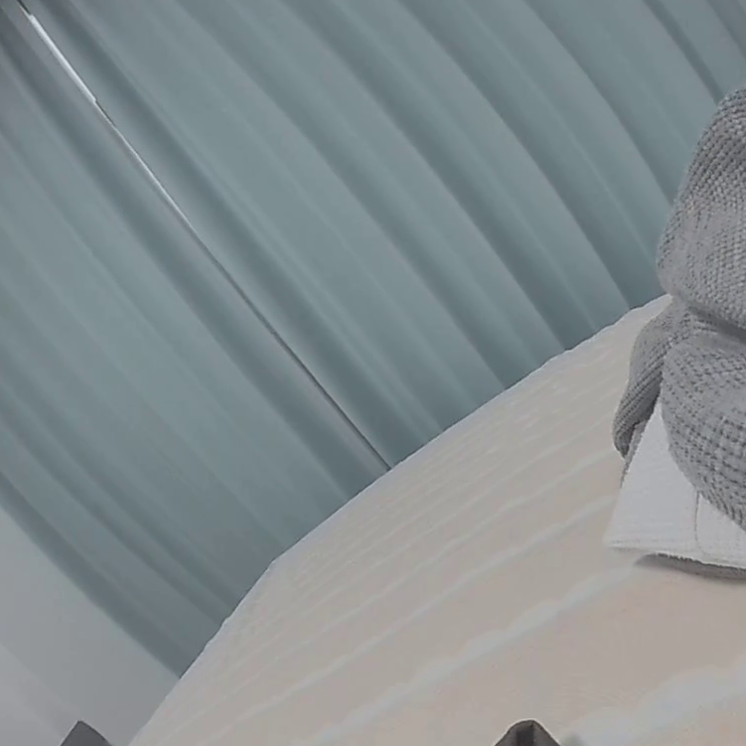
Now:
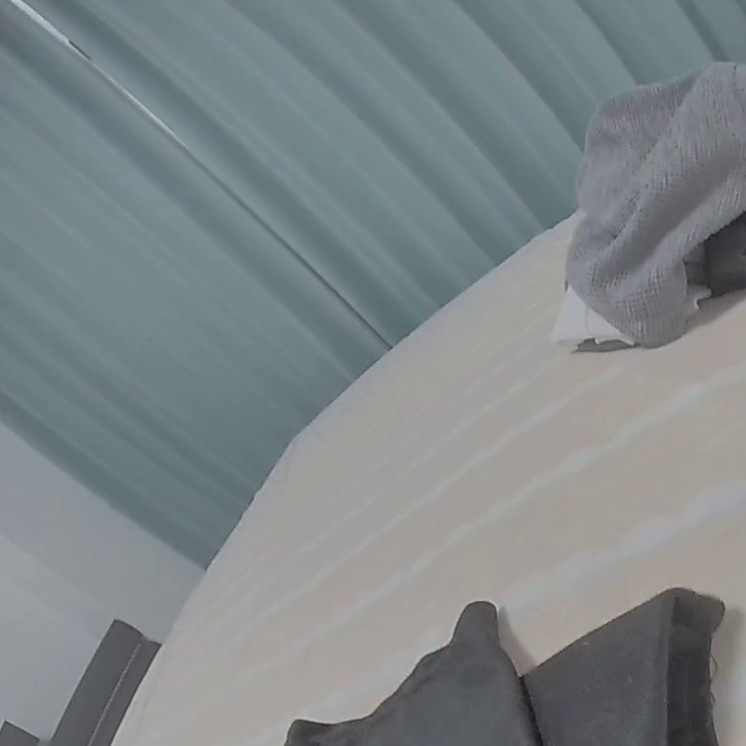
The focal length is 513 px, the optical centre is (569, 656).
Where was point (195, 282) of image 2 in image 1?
[192, 378]
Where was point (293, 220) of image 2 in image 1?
[297, 322]
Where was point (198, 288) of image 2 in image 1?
[195, 385]
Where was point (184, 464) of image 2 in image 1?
[168, 567]
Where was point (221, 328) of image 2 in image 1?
[214, 430]
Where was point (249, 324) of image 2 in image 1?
[244, 430]
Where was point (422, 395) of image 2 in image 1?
[397, 562]
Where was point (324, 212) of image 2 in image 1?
[330, 317]
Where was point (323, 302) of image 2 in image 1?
[322, 415]
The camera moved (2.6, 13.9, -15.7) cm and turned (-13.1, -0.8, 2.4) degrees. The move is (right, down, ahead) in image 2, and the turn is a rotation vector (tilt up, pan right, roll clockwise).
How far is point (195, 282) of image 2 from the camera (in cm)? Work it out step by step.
In image 1: (192, 378)
Lens distortion: too large to triangulate
Depth ≈ 116.4 cm
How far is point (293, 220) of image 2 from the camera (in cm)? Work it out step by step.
In image 1: (297, 322)
Lens distortion: too large to triangulate
Depth ≈ 105.8 cm
